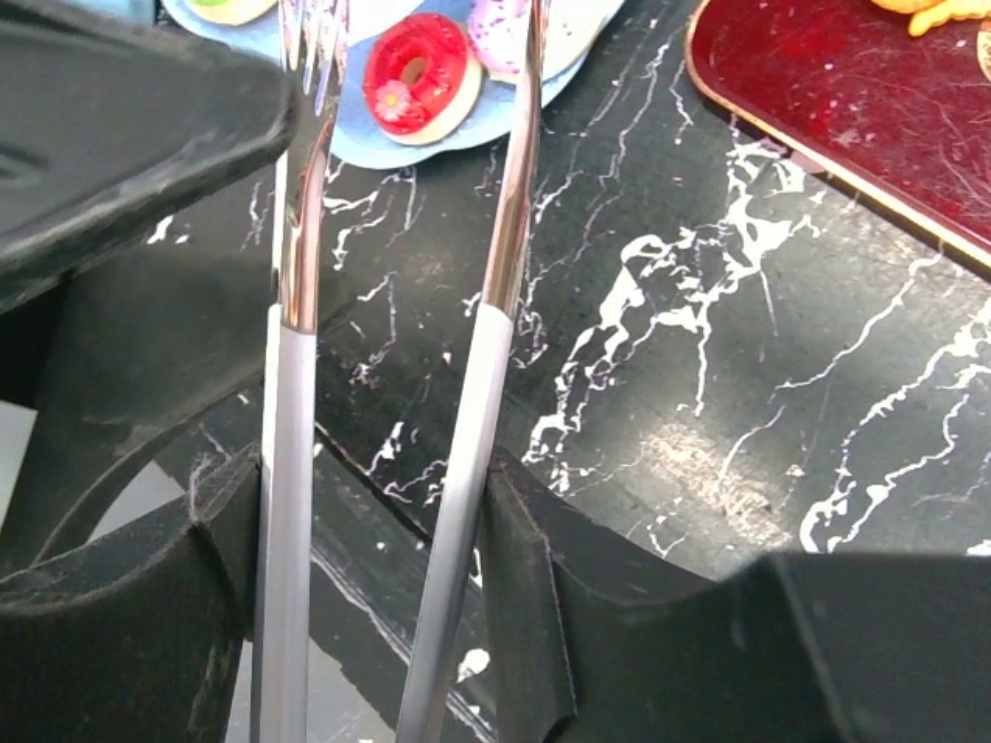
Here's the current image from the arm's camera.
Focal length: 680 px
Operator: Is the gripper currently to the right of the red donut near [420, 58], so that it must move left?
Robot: no
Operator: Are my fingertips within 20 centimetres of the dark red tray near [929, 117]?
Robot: no
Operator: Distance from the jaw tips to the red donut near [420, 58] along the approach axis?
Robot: 11 inches
